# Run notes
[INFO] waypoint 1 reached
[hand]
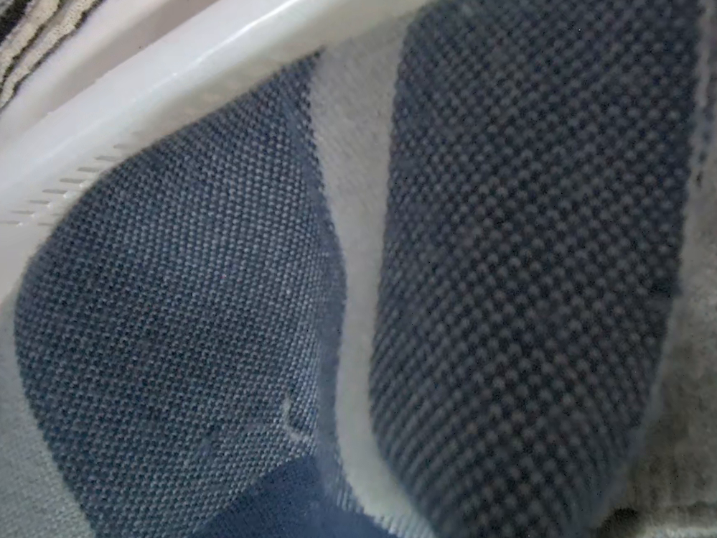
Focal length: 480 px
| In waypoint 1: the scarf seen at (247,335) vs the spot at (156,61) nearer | scarf seen at (247,335) |
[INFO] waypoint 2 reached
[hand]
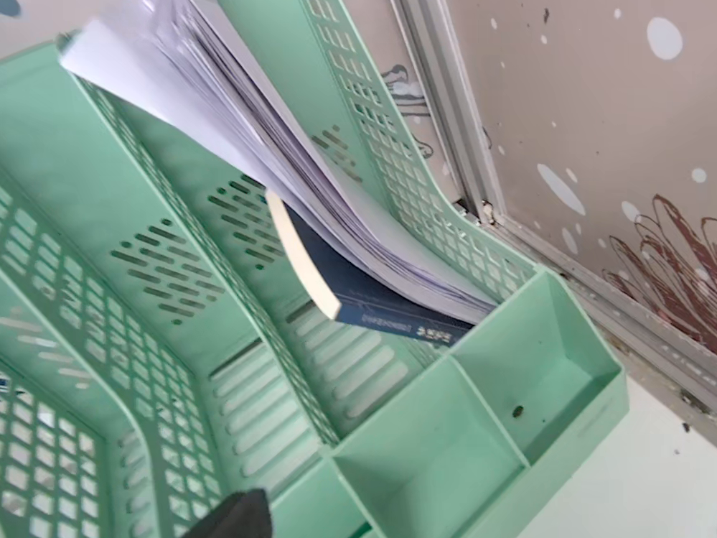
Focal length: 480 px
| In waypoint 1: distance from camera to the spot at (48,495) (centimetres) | 15 |
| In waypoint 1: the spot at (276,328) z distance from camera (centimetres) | 14 |
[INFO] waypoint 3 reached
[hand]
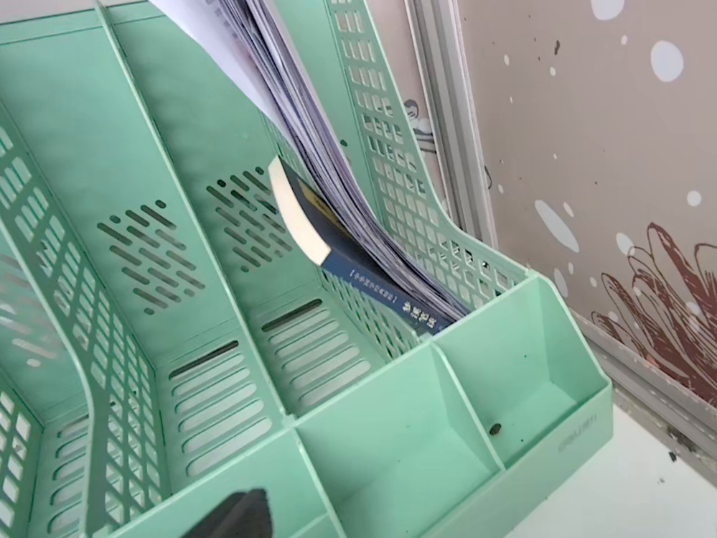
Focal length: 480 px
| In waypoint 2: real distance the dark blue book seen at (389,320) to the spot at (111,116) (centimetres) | 24 |
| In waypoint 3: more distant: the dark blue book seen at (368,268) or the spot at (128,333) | spot at (128,333) |
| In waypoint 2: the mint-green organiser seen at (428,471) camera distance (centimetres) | 31 |
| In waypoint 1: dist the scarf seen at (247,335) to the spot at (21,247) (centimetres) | 17 |
